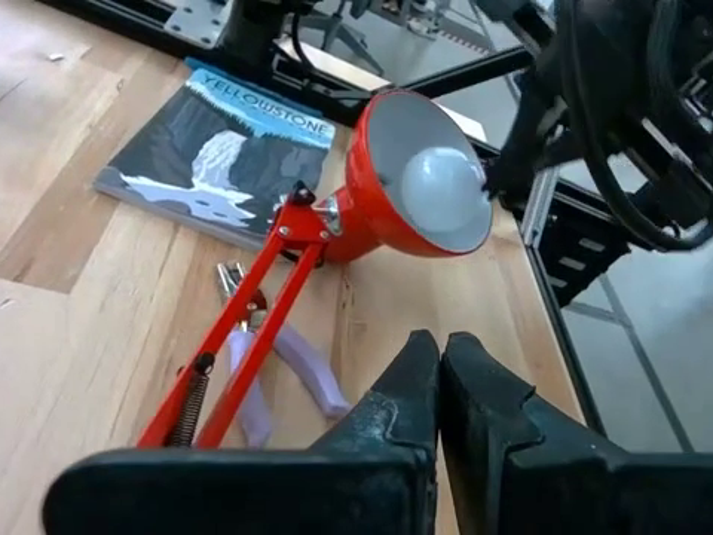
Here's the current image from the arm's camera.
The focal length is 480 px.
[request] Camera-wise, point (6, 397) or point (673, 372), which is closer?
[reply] Point (6, 397).
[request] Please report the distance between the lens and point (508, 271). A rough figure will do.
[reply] ~512 mm.
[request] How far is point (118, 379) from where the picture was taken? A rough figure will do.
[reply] ~276 mm.
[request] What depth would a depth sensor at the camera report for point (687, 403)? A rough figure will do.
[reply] ~1809 mm.
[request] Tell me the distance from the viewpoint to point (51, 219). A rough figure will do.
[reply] ~329 mm.
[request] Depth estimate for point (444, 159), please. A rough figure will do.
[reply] ~319 mm.
